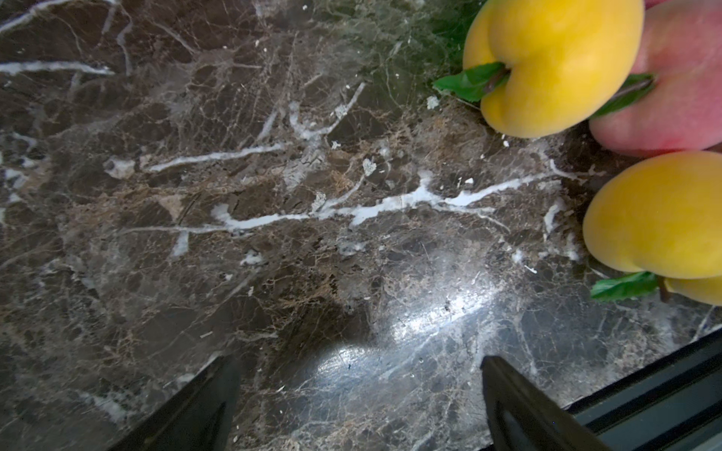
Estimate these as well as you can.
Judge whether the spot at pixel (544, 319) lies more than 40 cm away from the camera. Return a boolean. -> False
